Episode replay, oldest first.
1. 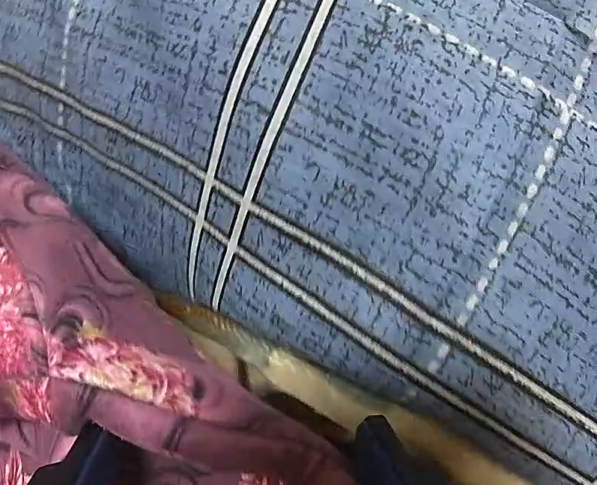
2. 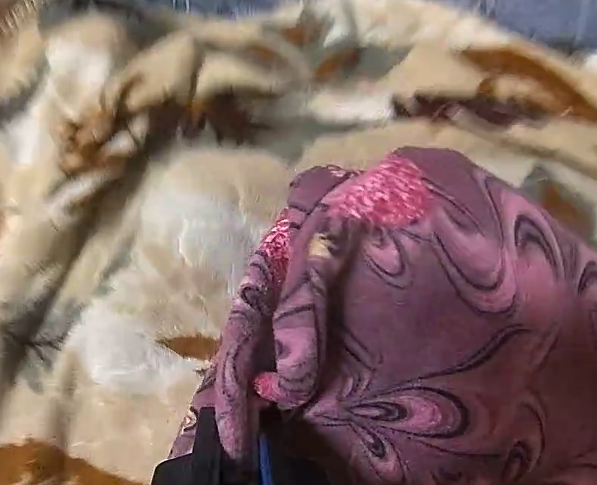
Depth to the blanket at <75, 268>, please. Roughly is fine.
Around 250 mm
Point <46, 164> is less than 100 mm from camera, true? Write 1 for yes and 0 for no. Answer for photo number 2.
0
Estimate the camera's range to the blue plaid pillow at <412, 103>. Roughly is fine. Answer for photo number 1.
Around 112 mm
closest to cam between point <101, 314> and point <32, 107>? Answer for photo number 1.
Point <101, 314>
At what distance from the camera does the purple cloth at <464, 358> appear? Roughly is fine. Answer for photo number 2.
Around 98 mm
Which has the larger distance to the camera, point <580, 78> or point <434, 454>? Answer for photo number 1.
Point <434, 454>
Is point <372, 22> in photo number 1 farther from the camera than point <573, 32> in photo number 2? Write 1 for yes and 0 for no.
0
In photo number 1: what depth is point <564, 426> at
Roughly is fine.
Around 116 mm
